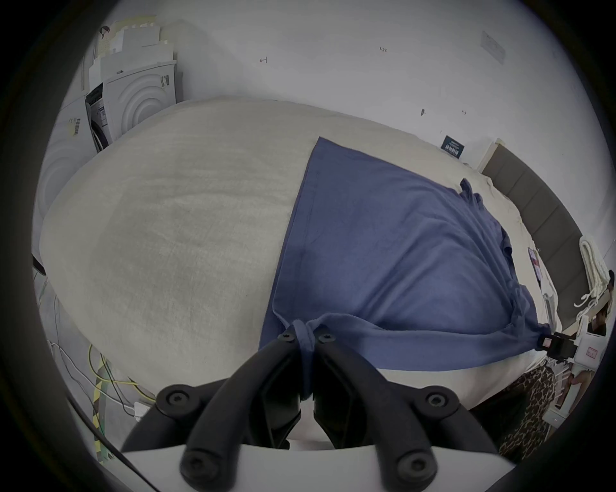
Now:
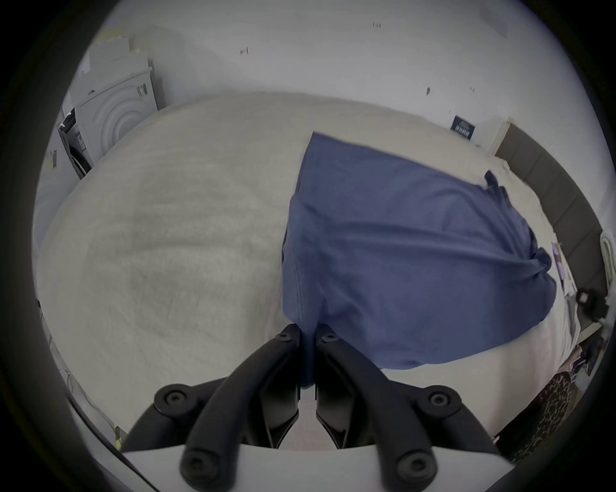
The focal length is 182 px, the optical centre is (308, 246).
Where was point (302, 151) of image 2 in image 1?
[309, 148]
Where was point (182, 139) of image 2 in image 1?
[209, 127]
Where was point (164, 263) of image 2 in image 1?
[204, 204]
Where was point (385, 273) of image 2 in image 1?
[364, 226]
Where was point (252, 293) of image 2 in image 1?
[274, 224]
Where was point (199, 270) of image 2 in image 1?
[234, 209]
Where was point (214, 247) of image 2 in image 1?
[246, 197]
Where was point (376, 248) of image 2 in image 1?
[358, 210]
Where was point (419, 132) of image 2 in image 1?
[407, 146]
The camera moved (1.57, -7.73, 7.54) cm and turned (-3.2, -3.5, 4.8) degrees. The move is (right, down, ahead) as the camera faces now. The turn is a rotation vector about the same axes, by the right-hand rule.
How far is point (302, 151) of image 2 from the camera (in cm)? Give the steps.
Same point in image 1: (309, 148)
Lens distortion: too large to triangulate
Depth by eye ≈ 27.3 cm
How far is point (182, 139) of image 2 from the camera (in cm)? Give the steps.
Same point in image 1: (209, 127)
Lens distortion: too large to triangulate
Depth by eye ≈ 31.0 cm
